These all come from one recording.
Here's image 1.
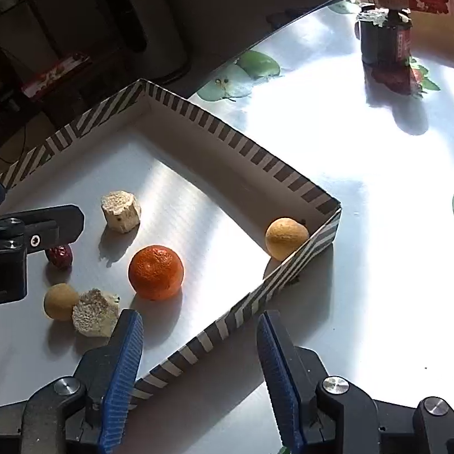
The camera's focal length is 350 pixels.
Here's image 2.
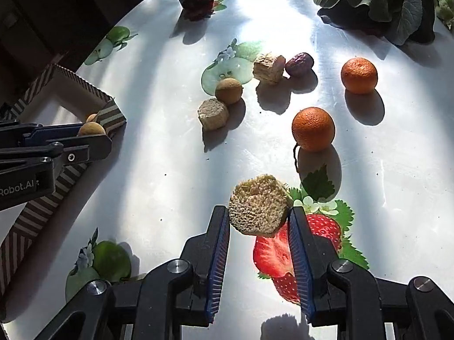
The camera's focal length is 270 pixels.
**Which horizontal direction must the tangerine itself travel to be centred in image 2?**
left

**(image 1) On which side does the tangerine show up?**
left

